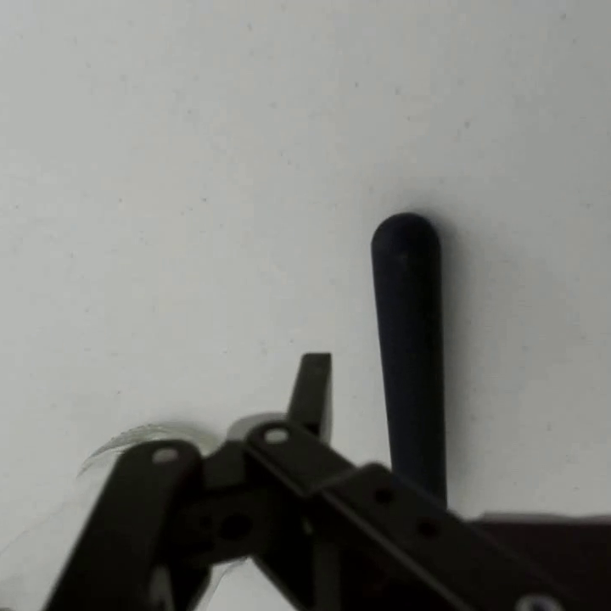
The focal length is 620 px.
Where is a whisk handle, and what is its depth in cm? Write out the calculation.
Pixel: (412, 356)
Edges: (381, 359), (443, 358)
Apparent span = sqrt((443 - 381)^2 + (359 - 358)^2) = 62 px
Real span ≈ 2.3 cm
Depth = focal length * real span / apparent span = 620 * 2.3 / 62 = 23.0 cm
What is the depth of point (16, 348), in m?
0.31
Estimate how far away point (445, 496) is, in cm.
27.1
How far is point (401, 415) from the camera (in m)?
0.24
